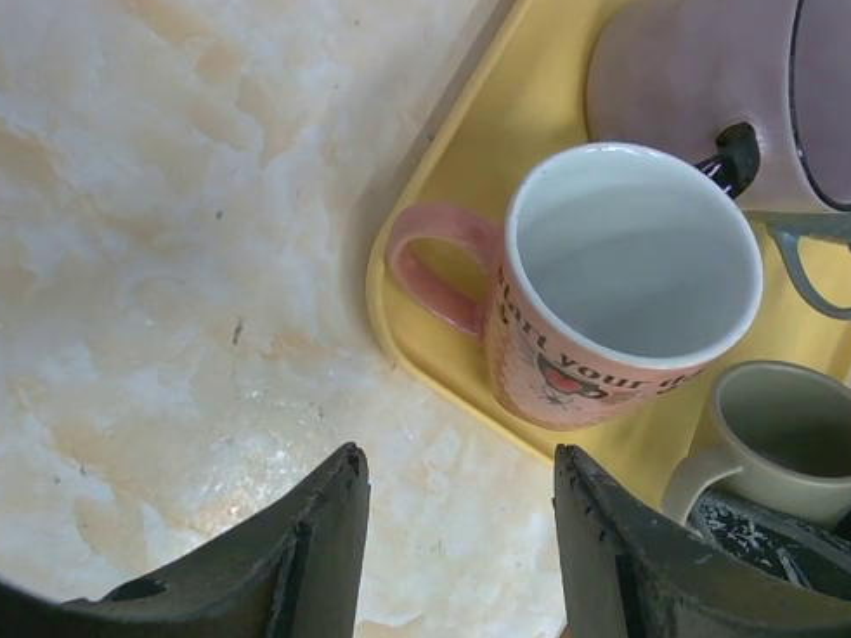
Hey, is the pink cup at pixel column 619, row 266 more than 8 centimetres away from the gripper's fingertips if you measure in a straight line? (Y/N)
Y

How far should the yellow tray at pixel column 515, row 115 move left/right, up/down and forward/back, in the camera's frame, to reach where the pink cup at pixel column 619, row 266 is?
3.3 centimetres to the right; 5.8 centimetres down; 2.1 centimetres back

